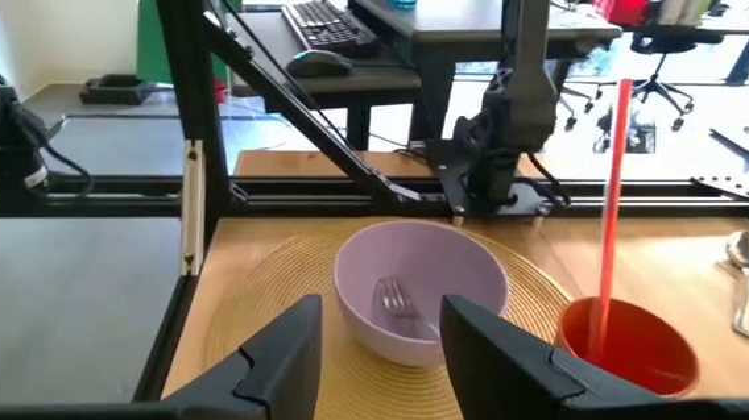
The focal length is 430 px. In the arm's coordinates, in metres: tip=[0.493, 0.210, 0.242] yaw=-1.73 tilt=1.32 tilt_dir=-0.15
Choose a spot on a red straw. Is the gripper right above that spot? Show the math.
Red straw: at (621, 111)
Spot straight below the gripper: below the image
Gap right in the image: about 0.167 m
Gap up in the image: about 0.193 m
Image right, in the arm's axes = (cos(yaw), sin(yaw)) = (cos(-1.73), sin(-1.73)) = (-0.159, -0.987)
Image up, in the arm's axes = (-sin(yaw), cos(yaw)) = (0.987, -0.159)
Move = gap right * image right + gap up * image up = 0.167 * (-0.159, -0.987) + 0.193 * (0.987, -0.159) = (0.164, -0.196) m
Target = tip + move = (0.493, 0.210) + (0.164, -0.196) = (0.657, 0.014) m
Length of the move = sqrt(0.164^2 + (-0.196)^2) = 0.256 m
Lined up (within 0.02 m)? 0.256 >= 0.02, so no
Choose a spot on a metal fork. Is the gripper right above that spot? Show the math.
Metal fork: at (398, 307)
Spot straight below the gripper: below the image
Gap right in the image: about 0.034 m
Gap up in the image: about 0.228 m
Image right, in the arm's axes = (cos(yaw), sin(yaw)) = (cos(-1.73), sin(-1.73)) = (-0.159, -0.987)
Image up, in the arm's axes = (-sin(yaw), cos(yaw)) = (0.987, -0.159)
Move = gap right * image right + gap up * image up = 0.034 * (-0.159, -0.987) + 0.228 * (0.987, -0.159) = (0.220, -0.070) m
Target = tip + move = (0.493, 0.210) + (0.220, -0.070) = (0.713, 0.140) m
Length of the move = sqrt(0.220^2 + (-0.070)^2) = 0.231 m
Lined up (within 0.02 m)? 0.231 >= 0.02, so no
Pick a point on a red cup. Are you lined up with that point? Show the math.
Red cup: at (648, 356)
Spot straight below the gripper: below the image
Gap right in the image: about 0.191 m
Gap up in the image: about 0.112 m
Image right, in the arm's axes = (cos(yaw), sin(yaw)) = (cos(-1.73), sin(-1.73)) = (-0.159, -0.987)
Image up, in the arm's axes = (-sin(yaw), cos(yaw)) = (0.987, -0.159)
Move = gap right * image right + gap up * image up = 0.191 * (-0.159, -0.987) + 0.112 * (0.987, -0.159) = (0.080, -0.206) m
Target = tip + move = (0.493, 0.210) + (0.080, -0.206) = (0.573, 0.004) m
Length of the move = sqrt(0.080^2 + (-0.206)^2) = 0.221 m
Lined up (within 0.02 m)? 0.221 >= 0.02, so no
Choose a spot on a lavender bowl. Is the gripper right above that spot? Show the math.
Lavender bowl: at (413, 250)
Spot straight below the gripper: below the image
Gap right in the image: about 0.050 m
Gap up in the image: about 0.264 m
Image right, in the arm's axes = (cos(yaw), sin(yaw)) = (cos(-1.73), sin(-1.73)) = (-0.159, -0.987)
Image up, in the arm's axes = (-sin(yaw), cos(yaw)) = (0.987, -0.159)
Move = gap right * image right + gap up * image up = 0.050 * (-0.159, -0.987) + 0.264 * (0.987, -0.159) = (0.253, -0.091) m
Target = tip + move = (0.493, 0.210) + (0.253, -0.091) = (0.746, 0.119) m
Length of the move = sqrt(0.253^2 + (-0.091)^2) = 0.269 m
Lined up (within 0.02 m)? 0.269 >= 0.02, so no
